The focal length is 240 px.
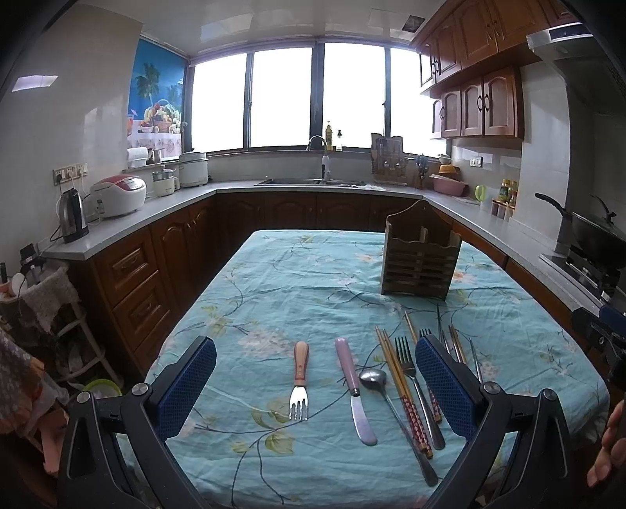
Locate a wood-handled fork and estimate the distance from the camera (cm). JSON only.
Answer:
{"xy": [300, 376], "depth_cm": 27.9}

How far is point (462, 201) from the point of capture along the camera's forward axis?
1447mm

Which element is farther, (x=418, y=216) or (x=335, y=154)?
(x=335, y=154)

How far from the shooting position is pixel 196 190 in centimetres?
152.6

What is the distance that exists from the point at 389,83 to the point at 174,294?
2.447 m

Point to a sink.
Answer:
(309, 181)

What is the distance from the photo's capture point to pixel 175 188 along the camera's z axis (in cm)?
160.5

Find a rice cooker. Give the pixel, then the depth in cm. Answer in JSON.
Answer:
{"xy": [117, 196], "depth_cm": 85.6}

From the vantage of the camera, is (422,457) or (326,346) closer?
(422,457)

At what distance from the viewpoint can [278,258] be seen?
610mm

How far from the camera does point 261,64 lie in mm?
1680

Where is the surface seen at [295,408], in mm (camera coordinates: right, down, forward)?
(-24, 161, 242)

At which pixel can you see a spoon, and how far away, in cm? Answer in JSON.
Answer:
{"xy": [373, 378], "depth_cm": 28.3}

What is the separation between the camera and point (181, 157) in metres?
1.633

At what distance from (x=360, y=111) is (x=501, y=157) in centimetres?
131.9

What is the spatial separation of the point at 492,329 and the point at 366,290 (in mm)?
271

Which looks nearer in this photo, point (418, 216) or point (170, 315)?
point (418, 216)

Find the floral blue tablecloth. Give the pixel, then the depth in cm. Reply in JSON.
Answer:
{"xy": [305, 286], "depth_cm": 48.1}

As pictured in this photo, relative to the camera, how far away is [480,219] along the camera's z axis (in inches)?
38.30

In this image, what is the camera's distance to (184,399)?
7.1cm

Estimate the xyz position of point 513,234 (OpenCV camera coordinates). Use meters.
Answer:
(0.844, -0.142, 0.771)

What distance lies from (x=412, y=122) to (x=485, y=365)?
230.3 cm

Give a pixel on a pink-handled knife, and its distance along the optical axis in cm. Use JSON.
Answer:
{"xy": [354, 388], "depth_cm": 26.6}
